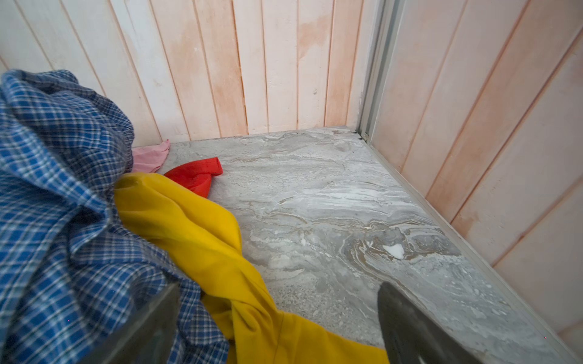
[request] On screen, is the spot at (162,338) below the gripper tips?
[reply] Yes.
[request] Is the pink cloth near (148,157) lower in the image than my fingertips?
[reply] No.
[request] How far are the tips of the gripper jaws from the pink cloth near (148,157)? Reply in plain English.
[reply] Straight-line range from the fingertips to the pink cloth near (148,157): 15.8 in.
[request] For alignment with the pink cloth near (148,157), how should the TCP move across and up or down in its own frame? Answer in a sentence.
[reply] In gripper coordinates, pointing the fingers straight at the pink cloth near (148,157) calls for a shift of 9.7 in left and 2.2 in down.
